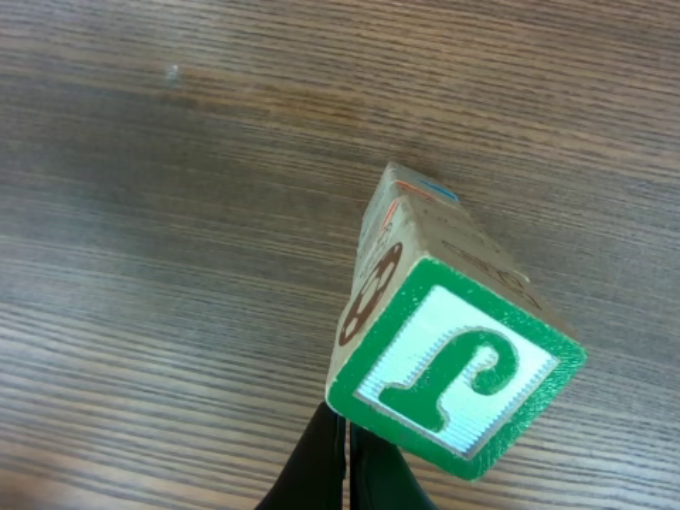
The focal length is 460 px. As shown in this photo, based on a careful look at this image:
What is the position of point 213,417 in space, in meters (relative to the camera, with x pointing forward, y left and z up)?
(0.258, 0.071, -0.091)

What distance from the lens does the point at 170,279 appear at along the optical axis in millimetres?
235

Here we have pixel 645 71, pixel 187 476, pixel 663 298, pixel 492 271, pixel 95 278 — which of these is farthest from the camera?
pixel 187 476

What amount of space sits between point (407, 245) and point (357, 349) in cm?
1.9

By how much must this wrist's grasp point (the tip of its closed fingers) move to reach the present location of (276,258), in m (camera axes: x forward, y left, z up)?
(0.132, 0.032, 0.033)

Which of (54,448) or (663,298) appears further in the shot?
(54,448)

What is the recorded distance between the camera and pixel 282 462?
264 mm

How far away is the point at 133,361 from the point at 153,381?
0.61 inches

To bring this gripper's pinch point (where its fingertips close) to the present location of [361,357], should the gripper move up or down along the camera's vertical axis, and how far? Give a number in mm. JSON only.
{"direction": "up", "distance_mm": 19}

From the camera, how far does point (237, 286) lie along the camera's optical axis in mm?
233

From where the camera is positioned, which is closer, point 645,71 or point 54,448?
point 645,71

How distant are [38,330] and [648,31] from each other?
32.6cm

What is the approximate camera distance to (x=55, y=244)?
0.23 meters

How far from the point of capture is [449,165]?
0.21 m

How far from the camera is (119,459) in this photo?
27.4cm

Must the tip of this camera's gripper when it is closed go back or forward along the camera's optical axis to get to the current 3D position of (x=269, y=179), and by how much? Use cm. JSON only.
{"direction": "forward", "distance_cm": 12.0}

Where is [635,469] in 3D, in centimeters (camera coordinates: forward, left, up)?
(24.4, -16.0, -11.6)

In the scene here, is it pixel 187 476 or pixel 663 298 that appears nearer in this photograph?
pixel 663 298

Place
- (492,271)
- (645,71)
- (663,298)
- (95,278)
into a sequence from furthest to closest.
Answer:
(95,278) > (663,298) > (645,71) > (492,271)

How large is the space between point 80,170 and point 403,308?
0.21 meters

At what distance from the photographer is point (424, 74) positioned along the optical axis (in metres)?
0.20

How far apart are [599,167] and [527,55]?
5.9 cm

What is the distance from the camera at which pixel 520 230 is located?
8.35 inches

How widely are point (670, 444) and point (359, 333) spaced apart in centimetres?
25.3

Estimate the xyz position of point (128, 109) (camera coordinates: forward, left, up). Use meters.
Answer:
(0.212, 0.097, 0.067)

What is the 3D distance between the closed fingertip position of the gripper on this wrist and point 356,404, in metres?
0.03

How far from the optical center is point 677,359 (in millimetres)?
223
